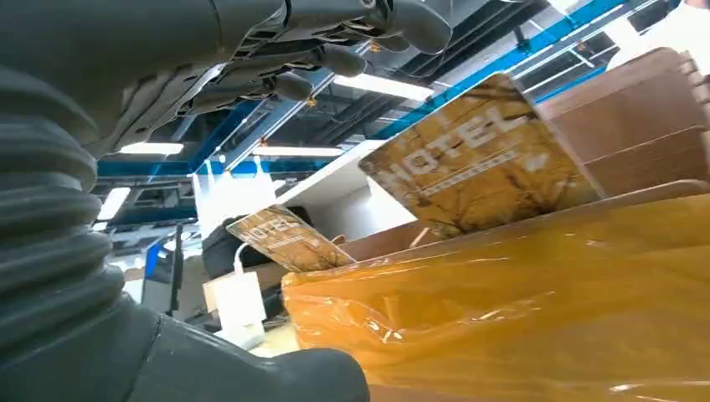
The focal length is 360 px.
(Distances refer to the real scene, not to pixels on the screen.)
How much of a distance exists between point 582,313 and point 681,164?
0.176ft

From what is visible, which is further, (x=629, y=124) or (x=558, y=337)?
(x=629, y=124)

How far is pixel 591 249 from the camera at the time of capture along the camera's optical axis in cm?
9.4

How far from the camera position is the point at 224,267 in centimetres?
77.0

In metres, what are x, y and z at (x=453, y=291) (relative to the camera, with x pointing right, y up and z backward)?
(0.031, -0.029, -0.126)

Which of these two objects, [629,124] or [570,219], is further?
[629,124]

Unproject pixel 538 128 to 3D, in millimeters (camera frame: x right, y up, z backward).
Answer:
(42, 19, -87)

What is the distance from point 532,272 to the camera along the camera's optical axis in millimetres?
106

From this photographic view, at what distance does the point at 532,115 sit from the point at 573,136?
14.1cm

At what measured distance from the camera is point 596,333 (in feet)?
0.316

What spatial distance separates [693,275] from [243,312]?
422 millimetres

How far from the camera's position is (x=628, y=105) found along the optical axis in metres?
0.181

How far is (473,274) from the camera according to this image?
0.119m

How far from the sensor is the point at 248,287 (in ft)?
1.419

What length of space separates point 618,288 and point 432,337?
0.215 ft

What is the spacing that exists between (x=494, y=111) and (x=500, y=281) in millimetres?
54

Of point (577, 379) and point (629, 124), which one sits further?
point (629, 124)

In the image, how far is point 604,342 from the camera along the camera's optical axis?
9.5 centimetres

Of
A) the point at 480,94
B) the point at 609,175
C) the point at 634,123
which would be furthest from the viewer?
the point at 634,123

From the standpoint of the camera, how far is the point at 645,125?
0.580ft

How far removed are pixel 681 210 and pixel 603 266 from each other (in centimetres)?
2.1

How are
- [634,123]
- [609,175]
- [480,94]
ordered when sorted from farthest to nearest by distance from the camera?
1. [634,123]
2. [609,175]
3. [480,94]

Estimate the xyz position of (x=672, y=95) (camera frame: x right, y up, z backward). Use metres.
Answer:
(0.146, 0.053, -0.169)
